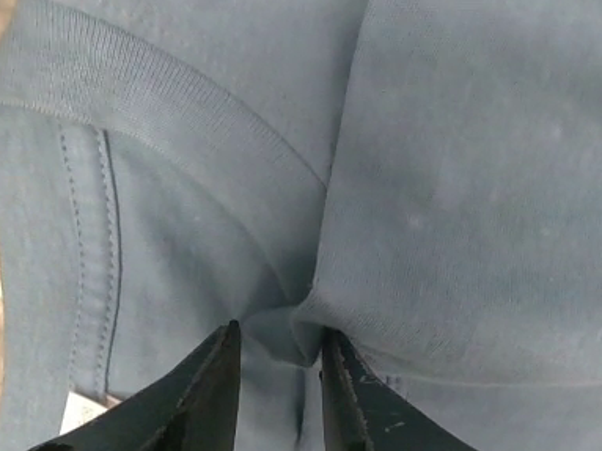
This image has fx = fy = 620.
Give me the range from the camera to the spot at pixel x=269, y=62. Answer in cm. 14 centimeters
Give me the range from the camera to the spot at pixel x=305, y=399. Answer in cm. 16 centimeters
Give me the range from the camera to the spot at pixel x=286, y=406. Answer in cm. 16 centimeters
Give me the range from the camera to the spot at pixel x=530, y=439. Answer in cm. 17 centimeters
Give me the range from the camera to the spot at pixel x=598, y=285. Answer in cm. 15 centimeters
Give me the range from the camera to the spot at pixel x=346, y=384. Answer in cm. 10 centimeters
